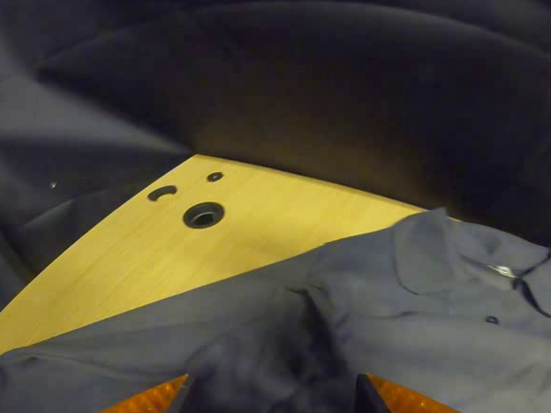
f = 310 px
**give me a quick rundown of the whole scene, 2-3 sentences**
A crumpled dark grey-blue cloth lies across a light wood surface, with a bit of metal hardware visible on the right. The wood has a round dark hole and a couple of smaller dark marks or fittings, and dark fabric or a dark covering fills the background. Two orange gripper fingertips with dark edges show at the bottom of the frame.

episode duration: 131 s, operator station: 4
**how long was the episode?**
131 s

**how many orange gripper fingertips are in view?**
Two

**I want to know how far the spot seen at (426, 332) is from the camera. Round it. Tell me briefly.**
Roughly 21 cm from the viewpoint.

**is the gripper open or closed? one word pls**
Open

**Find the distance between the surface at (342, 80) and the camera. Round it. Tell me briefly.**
The surface at (342, 80) sits about 25 cm away.

